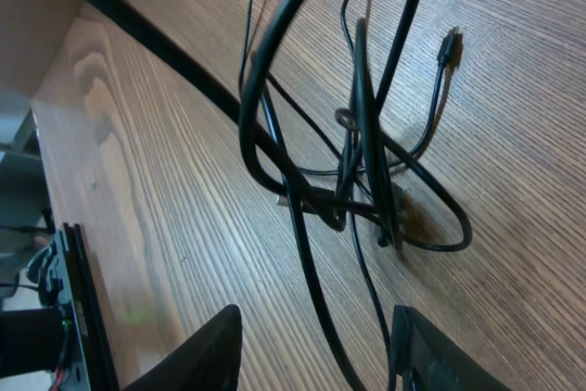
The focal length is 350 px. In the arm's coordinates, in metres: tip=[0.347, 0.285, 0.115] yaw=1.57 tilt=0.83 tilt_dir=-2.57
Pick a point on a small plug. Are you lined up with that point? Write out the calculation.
Small plug: at (447, 49)
Spot straight below the gripper: (436, 301)
Error right in the picture ≈ 0.020 m
Error up in the picture ≈ 0.156 m
Picture right, in the arm's axes = (cos(yaw), sin(yaw)) = (cos(1.57), sin(1.57)) = (0.001, 1.000)
Picture up, in the arm's axes = (-sin(yaw), cos(yaw)) = (-1.000, 0.001)
Move = error right · picture right + error up · picture up = 0.020 · (0.001, 1.000) + 0.156 · (-1.000, 0.001) = (-0.156, 0.020) m
Goal = tip + move = (0.347, 0.285) + (-0.156, 0.020) = (0.191, 0.305) m
Length of the move = √((-0.156)² + 0.020²) = 0.157 m
Lined up (within 0.02 m)? 0.157 ≥ 0.02, so no
